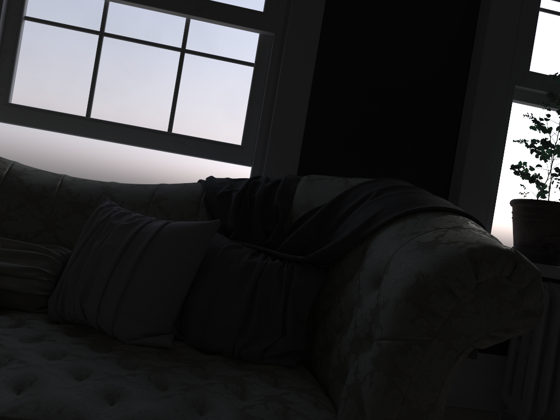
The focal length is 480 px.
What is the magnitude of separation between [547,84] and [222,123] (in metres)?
1.89

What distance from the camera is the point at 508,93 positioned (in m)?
2.78

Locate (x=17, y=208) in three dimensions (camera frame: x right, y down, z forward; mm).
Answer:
(-1030, -46, 1900)

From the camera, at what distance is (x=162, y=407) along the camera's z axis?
1120 mm

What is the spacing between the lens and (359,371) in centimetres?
125

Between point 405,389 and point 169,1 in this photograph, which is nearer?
point 405,389

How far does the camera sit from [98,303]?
5.11ft

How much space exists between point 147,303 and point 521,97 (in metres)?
2.46

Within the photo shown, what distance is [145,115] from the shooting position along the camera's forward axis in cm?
260

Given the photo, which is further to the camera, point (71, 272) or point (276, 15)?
point (276, 15)

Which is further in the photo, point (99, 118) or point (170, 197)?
point (99, 118)

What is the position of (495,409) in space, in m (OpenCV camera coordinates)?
(1.28, 1.13, 2.88)

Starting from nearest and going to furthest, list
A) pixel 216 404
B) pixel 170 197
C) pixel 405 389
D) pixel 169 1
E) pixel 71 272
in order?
pixel 405 389
pixel 216 404
pixel 71 272
pixel 170 197
pixel 169 1

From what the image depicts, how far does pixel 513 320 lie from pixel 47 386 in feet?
3.57

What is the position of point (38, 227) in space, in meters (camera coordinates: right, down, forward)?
(-0.95, 0.03, 1.90)

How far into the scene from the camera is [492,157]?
2744mm

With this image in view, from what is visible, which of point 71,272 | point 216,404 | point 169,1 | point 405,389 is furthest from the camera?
point 169,1

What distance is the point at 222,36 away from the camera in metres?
2.65

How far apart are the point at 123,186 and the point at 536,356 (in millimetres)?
2235

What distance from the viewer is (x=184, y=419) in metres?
1.10

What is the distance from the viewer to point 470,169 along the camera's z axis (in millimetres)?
2728

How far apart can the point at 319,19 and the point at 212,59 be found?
2.01 feet

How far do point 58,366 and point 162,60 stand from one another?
1.84 metres
